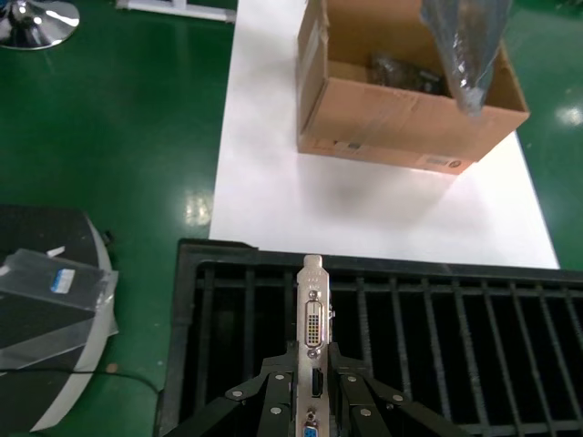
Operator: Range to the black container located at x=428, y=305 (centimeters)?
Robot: Its depth is about 38.9 centimeters.
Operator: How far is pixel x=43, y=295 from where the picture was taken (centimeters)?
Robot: 80.4 centimeters.
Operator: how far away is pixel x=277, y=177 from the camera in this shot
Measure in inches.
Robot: It's roughly 22.2 inches from the lens.
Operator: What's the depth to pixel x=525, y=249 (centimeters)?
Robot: 60.9 centimeters, roughly.
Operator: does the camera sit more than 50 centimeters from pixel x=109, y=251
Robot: Yes.
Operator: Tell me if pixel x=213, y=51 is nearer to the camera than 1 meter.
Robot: No.
